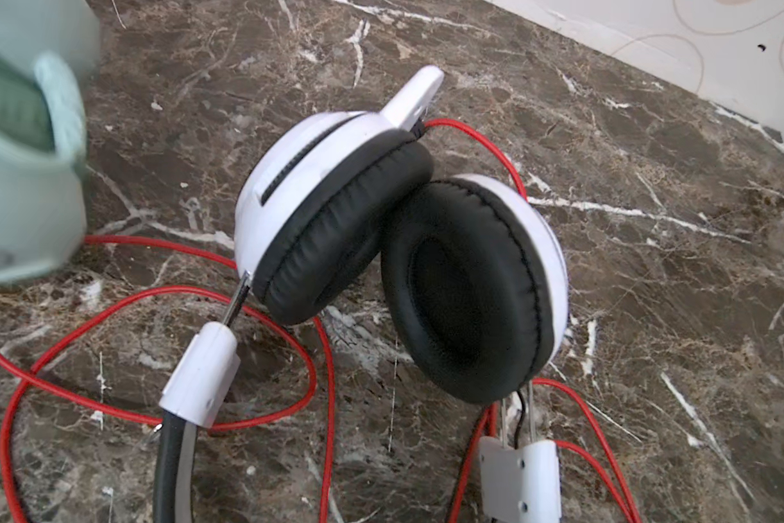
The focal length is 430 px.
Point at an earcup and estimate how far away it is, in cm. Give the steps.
Pixel: (468, 295)
Opposite edges: (417, 191), (515, 389)
Apparent size = √((515 − 417)² + (389 − 191)²) = 221 px
Real size ≈ 8.8 cm
Depth = focal length × real size ÷ apparent size = 430 × 8.8 ÷ 221 = 17.1 cm
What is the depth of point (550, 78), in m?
0.376
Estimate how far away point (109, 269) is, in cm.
22.3
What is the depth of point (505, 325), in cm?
16.6
